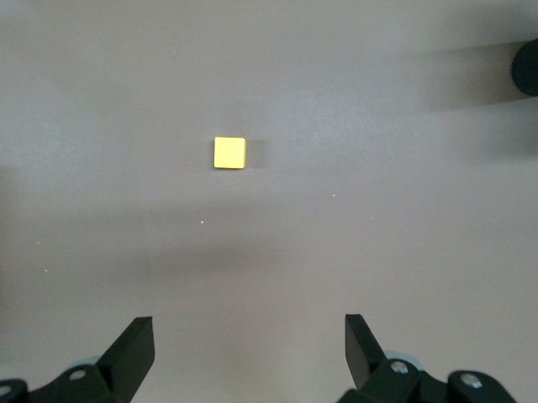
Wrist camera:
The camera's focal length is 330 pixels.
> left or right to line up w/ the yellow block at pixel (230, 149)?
Left.
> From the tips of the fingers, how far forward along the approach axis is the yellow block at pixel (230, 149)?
15.5 inches.
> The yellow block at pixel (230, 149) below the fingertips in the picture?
No.
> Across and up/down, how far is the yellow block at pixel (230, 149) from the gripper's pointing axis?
Left 2.1 inches; up 4.1 inches.
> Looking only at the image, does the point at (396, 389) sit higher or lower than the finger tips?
Lower.
